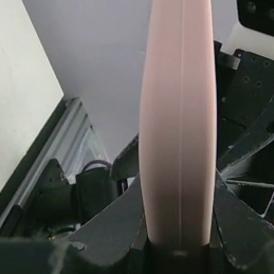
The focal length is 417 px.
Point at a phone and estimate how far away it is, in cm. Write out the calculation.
Position in the image: (177, 69)
Opposite edges: (140, 147), (215, 149)
Apparent size = √((215 - 140)² + (149 - 147)²) = 75 px
Real size ≈ 1.2 cm
Distance = focal length · real size / apparent size = 417 · 1.2 / 75 = 6.7 cm
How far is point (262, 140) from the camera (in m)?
0.26
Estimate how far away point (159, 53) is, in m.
0.07
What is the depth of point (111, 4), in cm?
78.9
